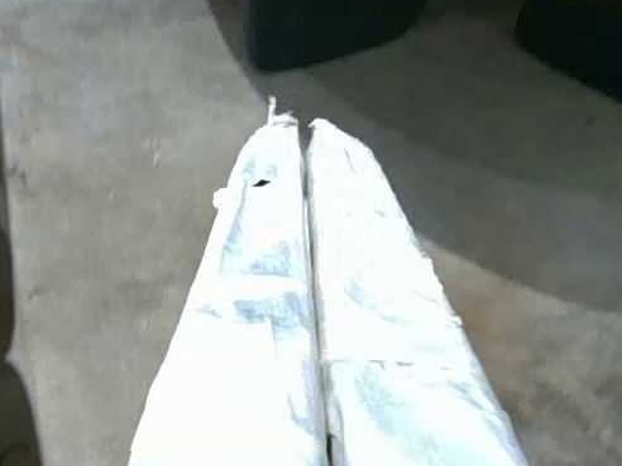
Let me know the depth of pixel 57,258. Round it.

31 in

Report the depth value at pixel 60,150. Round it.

34 in

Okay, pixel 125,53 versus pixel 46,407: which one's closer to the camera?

pixel 46,407

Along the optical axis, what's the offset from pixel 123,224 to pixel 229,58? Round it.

6 in

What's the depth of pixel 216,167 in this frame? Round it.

35 in

